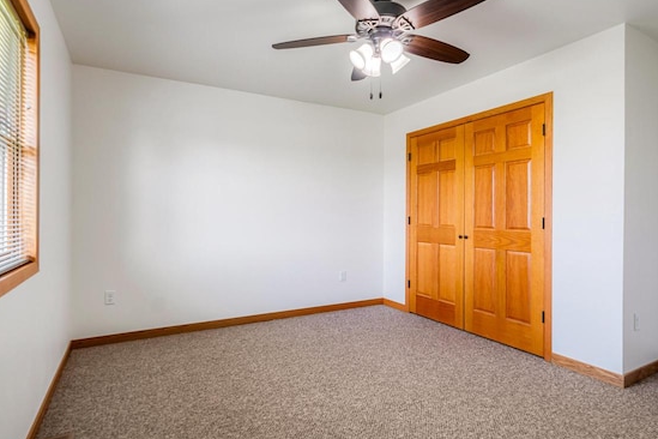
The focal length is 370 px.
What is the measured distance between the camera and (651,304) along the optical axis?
110 inches

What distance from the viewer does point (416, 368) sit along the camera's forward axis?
9.15 feet

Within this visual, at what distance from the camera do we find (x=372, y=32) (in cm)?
223

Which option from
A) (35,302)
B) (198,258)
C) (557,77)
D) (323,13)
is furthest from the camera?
(198,258)

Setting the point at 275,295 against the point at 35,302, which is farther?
the point at 275,295

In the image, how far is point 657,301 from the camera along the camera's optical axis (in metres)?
2.84

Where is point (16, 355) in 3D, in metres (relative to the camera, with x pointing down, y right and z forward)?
(0.60, -1.38, 1.57)

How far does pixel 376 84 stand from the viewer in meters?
3.69

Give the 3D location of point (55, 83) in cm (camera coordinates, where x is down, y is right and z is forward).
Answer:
(-92, -185, 248)

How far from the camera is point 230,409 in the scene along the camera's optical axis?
2.14m

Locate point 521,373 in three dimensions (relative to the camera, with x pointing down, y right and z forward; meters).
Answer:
(1.12, 1.39, 2.73)

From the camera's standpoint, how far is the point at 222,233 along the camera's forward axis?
3772 mm

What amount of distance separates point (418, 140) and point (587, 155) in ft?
5.83

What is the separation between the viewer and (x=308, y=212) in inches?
168

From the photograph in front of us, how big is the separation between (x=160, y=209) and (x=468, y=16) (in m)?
2.94

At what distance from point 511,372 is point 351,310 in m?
2.00

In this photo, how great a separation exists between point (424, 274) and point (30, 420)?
139 inches

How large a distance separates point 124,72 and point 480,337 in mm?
4064

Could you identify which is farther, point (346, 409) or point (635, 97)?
point (635, 97)

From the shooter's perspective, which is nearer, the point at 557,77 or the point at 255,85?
the point at 557,77

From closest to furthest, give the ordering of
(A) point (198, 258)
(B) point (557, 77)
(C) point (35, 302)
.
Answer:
(C) point (35, 302) < (B) point (557, 77) < (A) point (198, 258)

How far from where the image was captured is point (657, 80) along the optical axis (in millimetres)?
2858

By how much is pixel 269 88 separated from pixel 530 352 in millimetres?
3371
